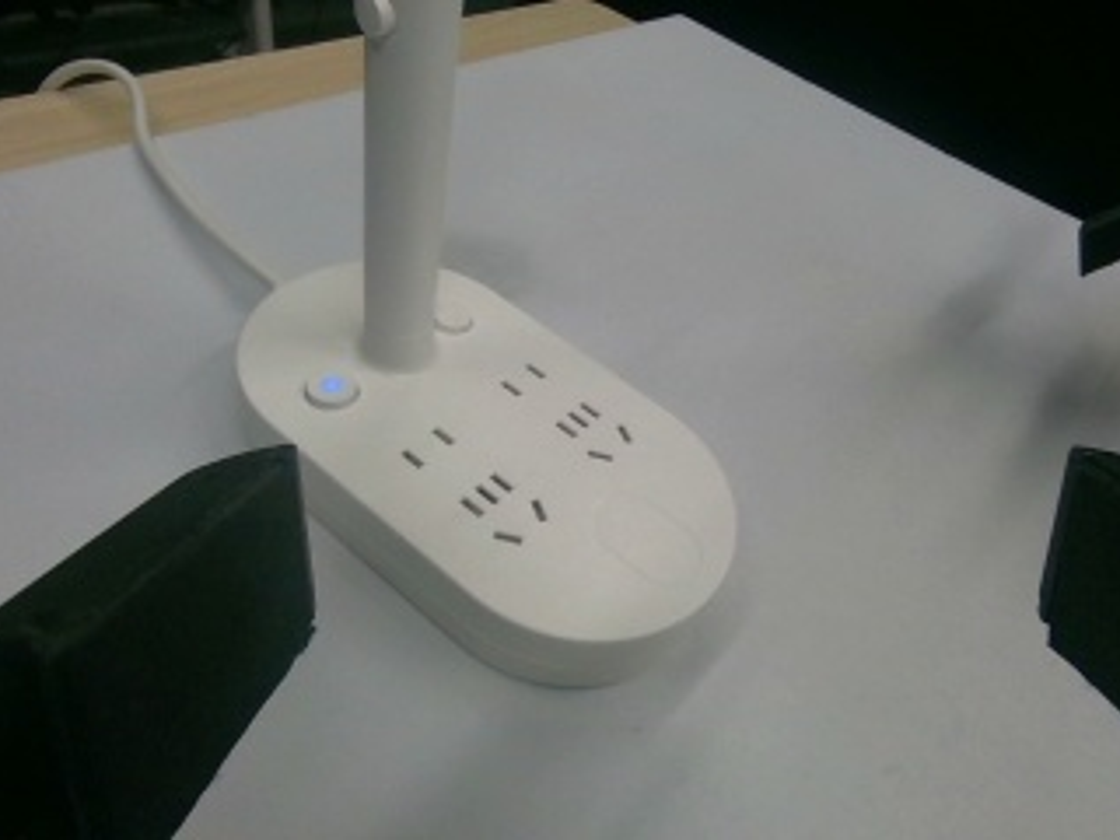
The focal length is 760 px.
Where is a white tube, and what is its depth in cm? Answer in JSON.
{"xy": [411, 54], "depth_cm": 17.3}
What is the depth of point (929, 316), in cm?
40.2
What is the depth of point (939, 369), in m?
0.372
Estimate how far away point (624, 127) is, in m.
0.470
